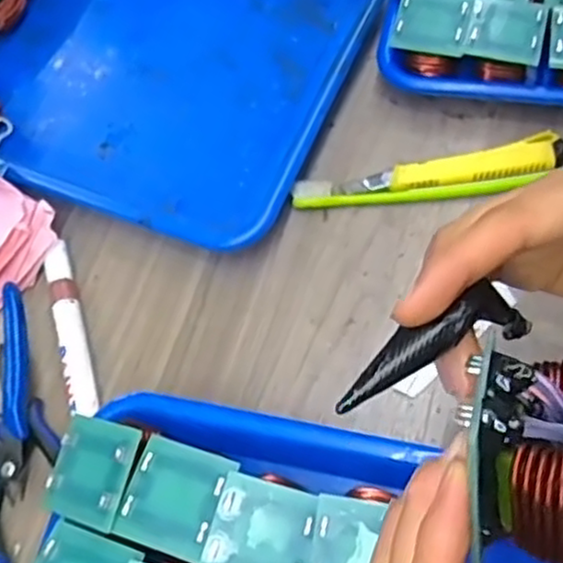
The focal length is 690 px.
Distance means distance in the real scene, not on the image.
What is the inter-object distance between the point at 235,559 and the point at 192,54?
0.345m

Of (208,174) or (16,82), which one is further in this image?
(16,82)

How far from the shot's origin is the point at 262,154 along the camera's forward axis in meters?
0.450

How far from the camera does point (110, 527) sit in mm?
339

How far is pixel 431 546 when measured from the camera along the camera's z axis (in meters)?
0.163

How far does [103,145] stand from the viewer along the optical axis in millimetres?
479

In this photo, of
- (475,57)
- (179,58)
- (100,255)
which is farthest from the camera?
(179,58)

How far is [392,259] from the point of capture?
1.367ft

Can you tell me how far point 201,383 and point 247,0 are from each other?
0.958 feet

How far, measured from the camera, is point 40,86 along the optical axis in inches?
20.20

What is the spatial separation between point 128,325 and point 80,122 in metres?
0.155

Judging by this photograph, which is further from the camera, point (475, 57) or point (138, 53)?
point (138, 53)

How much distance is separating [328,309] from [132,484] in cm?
13.8

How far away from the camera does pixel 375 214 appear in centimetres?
42.8

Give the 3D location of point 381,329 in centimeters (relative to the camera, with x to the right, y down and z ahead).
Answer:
(5.8, 2.7, 40.2)

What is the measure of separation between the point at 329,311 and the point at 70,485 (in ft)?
0.517

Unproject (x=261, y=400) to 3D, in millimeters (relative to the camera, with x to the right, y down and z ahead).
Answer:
(-10, 64, 396)

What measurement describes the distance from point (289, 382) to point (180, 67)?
251 millimetres

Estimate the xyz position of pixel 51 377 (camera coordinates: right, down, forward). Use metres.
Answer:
(-0.131, 0.053, 0.426)

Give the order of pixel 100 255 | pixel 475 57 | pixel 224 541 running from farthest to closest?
pixel 100 255
pixel 475 57
pixel 224 541

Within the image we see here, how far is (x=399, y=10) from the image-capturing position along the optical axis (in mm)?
423

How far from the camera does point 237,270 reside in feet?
1.402
